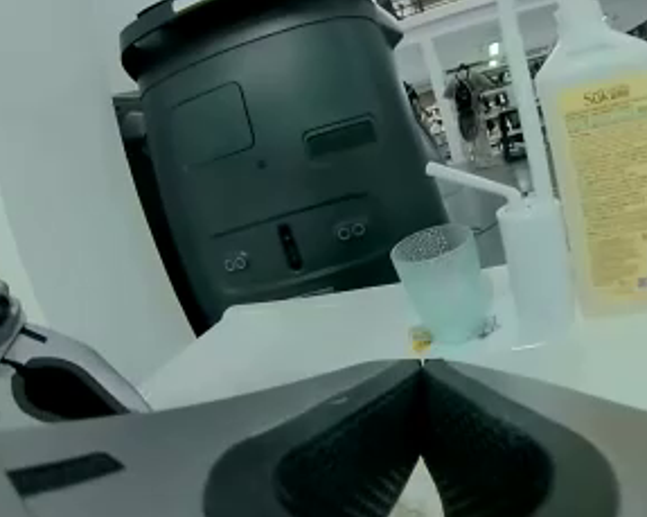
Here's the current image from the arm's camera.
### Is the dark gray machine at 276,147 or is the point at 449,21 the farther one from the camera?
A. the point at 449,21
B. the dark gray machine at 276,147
A.

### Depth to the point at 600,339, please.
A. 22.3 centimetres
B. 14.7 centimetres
A.

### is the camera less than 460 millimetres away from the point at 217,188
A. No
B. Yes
A.

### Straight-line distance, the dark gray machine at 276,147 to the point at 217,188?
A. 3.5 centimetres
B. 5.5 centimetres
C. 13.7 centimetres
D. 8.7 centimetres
C.

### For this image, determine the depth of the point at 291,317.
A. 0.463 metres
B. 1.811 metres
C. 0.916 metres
A.

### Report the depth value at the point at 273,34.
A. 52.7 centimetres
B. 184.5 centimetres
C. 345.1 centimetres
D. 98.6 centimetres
A.

